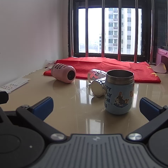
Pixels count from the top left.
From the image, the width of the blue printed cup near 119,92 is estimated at 7.7 cm.
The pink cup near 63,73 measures 8.1 cm across.
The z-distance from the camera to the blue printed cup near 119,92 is 33.0 cm.
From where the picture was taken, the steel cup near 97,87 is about 46.2 cm away.
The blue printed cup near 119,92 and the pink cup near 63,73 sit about 32.3 cm from each other.
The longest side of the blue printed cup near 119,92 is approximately 13.5 cm.
